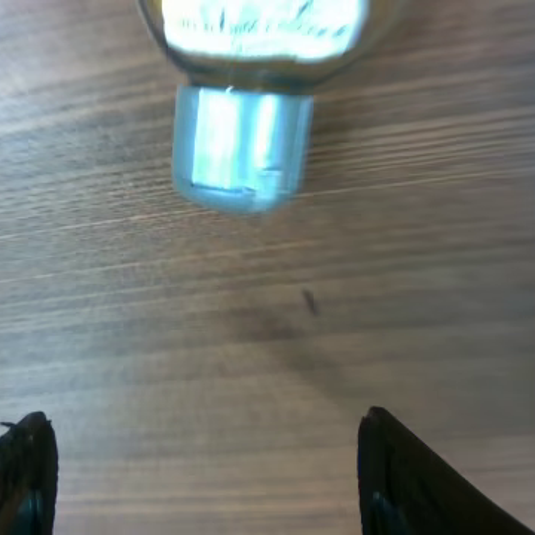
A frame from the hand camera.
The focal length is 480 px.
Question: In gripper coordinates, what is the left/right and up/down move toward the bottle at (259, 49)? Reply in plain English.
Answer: The sideways and vertical offset from the gripper's axis to the bottle at (259, 49) is 0.9 cm right and 6.9 cm up.

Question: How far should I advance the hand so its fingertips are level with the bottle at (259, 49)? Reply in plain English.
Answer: To be level with the bottle at (259, 49), the gripper must still advance 3.3 cm.

